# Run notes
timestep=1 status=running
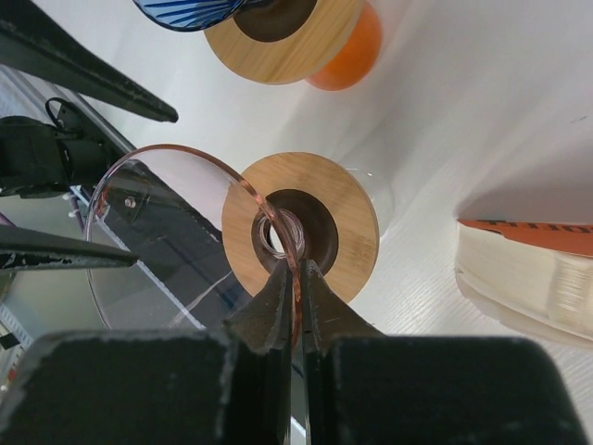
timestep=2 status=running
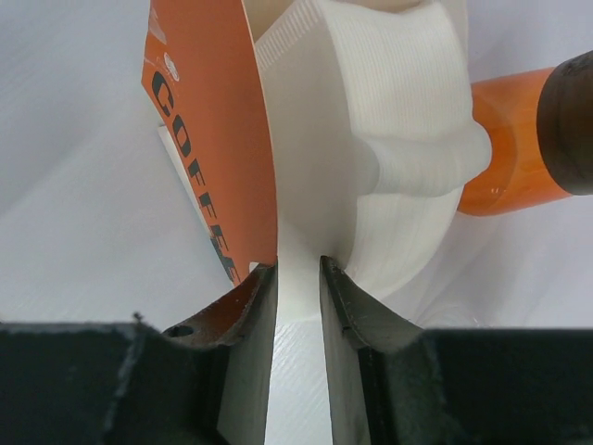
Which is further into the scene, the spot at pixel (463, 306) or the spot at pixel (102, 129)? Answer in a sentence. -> Depth comparison of the spot at pixel (463, 306) and the spot at pixel (102, 129): the farther is the spot at pixel (463, 306).
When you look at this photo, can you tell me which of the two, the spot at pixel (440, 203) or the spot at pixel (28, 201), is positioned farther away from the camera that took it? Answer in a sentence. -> Given the spot at pixel (440, 203) and the spot at pixel (28, 201), the farther one from the lens is the spot at pixel (28, 201).
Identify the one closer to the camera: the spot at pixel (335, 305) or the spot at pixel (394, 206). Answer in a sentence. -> Looking at the spot at pixel (335, 305) and the spot at pixel (394, 206), the camera sits closer to the spot at pixel (335, 305).
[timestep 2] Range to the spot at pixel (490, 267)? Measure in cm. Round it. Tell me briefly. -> The spot at pixel (490, 267) sits 26 centimeters from the camera.
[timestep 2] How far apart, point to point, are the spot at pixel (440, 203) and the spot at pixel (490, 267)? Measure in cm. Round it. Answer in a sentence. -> The spot at pixel (440, 203) and the spot at pixel (490, 267) sit about 17 centimeters from each other.
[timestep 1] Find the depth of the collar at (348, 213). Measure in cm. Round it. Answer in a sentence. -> Looking through the camera, the collar at (348, 213) is about 24 centimeters away.
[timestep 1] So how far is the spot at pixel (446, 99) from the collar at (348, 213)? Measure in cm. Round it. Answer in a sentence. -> Taking depth into account, the spot at pixel (446, 99) and the collar at (348, 213) are 17 centimeters apart.
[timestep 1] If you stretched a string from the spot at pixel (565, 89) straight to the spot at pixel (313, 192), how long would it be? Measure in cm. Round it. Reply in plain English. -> Straight-line distance, the spot at pixel (565, 89) to the spot at pixel (313, 192): 23 centimeters.
